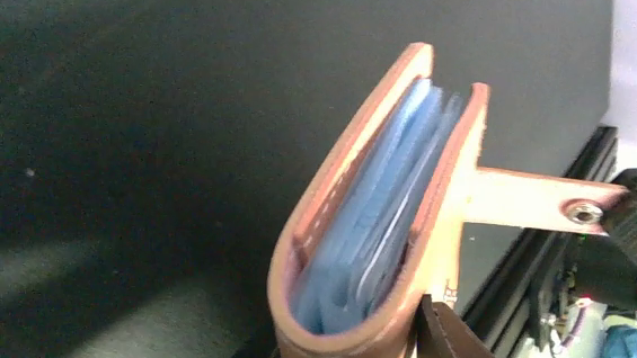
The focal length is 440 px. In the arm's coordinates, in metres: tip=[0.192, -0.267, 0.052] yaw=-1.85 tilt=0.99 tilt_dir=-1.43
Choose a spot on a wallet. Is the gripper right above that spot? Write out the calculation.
Wallet: pixel (364, 271)
Spot straight below the gripper: (364, 323)
Error right in the picture ≈ -0.015 m
Error up in the picture ≈ 0.017 m
Picture right, in the arm's axes = (cos(yaw), sin(yaw)) = (cos(-1.85), sin(-1.85)) = (-0.276, -0.961)
Picture up, in the arm's axes = (-sin(yaw), cos(yaw)) = (0.961, -0.276)
Move = error right * picture right + error up * picture up = -0.015 * (-0.276, -0.961) + 0.017 * (0.961, -0.276) = (0.020, 0.010) m
Target = tip + move = (0.192, -0.267) + (0.020, 0.010) = (0.212, -0.257) m
Length of the move = sqrt(0.020^2 + 0.010^2) = 0.022 m
Lined up (within 0.02 m)? 0.022 >= 0.02, so no
